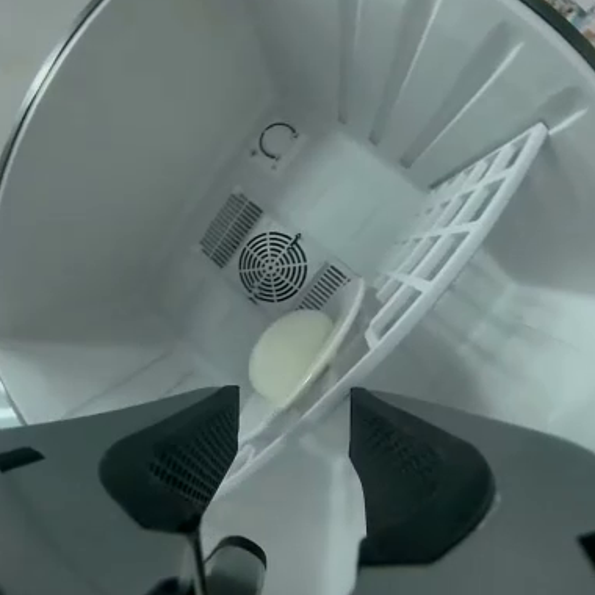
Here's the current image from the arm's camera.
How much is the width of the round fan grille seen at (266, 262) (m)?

0.083 m.

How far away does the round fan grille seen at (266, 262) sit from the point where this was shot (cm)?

27.4 cm.

